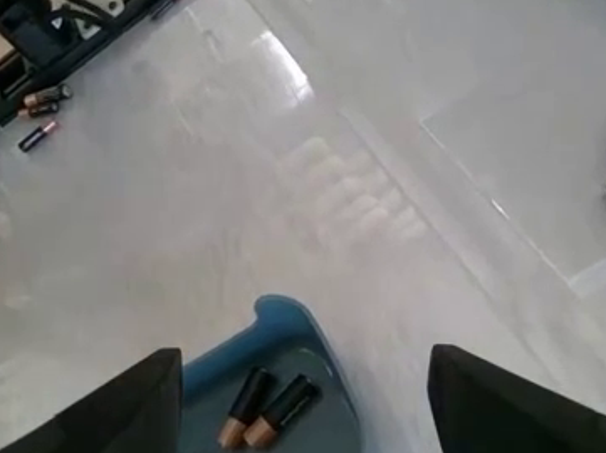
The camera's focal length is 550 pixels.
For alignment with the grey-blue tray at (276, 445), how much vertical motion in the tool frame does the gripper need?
That's 13.8 centimeters down, gripper frame.

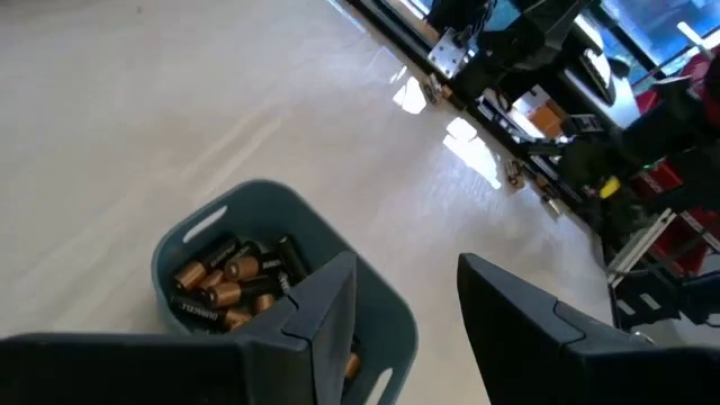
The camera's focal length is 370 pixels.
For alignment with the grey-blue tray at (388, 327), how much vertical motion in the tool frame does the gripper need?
That's 10.9 centimeters down, gripper frame.

